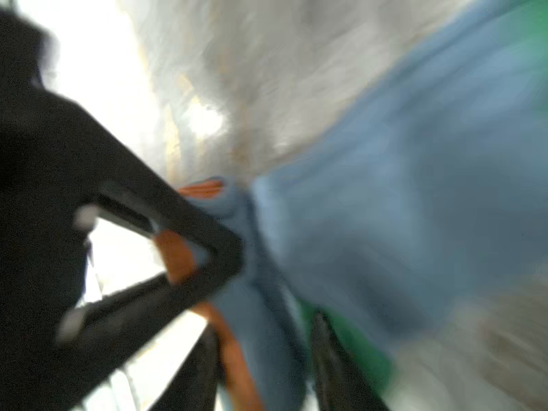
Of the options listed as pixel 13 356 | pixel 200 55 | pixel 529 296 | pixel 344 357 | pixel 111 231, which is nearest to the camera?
pixel 13 356

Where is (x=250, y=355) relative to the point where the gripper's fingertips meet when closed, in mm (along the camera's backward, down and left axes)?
(2, 7, 6)

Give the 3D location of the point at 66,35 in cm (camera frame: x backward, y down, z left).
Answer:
(-13.7, -9.9, 12.8)

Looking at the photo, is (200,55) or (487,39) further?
(200,55)

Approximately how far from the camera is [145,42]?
0.410 feet

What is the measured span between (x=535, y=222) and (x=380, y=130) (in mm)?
61

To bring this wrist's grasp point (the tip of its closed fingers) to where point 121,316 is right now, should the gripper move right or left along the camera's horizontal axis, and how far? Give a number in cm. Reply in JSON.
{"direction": "left", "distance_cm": 3.9}

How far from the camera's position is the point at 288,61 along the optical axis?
0.109 m

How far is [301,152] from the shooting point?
0.111 metres

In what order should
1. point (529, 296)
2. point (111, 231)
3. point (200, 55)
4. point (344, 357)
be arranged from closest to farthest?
point (344, 357) < point (529, 296) < point (200, 55) < point (111, 231)

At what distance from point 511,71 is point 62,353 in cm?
15.7

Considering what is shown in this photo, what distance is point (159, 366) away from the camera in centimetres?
14.2

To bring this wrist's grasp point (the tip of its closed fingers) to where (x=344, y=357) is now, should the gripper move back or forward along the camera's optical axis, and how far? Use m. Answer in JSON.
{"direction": "back", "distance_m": 0.022}

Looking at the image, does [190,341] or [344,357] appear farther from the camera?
[190,341]

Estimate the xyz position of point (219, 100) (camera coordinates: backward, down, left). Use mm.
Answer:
(-118, -51, 29)

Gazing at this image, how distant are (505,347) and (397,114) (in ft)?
0.327

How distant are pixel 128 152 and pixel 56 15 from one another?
0.151 metres

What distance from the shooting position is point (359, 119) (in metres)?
0.103

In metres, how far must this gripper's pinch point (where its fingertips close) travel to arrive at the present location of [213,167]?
0.078

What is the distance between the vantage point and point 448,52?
9.4 cm

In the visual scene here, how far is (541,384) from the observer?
0.318 feet

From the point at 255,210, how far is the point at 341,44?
0.080m

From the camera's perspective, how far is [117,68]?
131mm

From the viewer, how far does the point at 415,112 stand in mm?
94

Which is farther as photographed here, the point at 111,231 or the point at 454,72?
the point at 111,231

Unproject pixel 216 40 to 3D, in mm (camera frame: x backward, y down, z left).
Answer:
(-116, -79, 29)

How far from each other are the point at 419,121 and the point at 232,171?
0.085 meters
